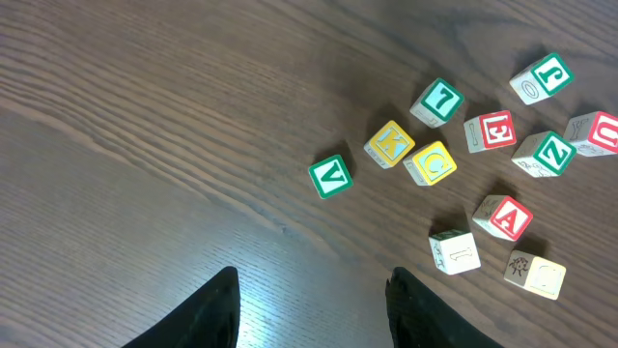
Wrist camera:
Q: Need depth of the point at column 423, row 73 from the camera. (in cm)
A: approx. 30.6 centimetres
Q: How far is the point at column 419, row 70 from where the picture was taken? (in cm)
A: approx. 30.6 centimetres
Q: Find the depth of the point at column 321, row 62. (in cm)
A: approx. 30.6 centimetres
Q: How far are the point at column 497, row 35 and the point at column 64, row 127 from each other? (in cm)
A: approx. 43.5 centimetres
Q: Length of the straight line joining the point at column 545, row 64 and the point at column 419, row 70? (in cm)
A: approx. 10.6 centimetres
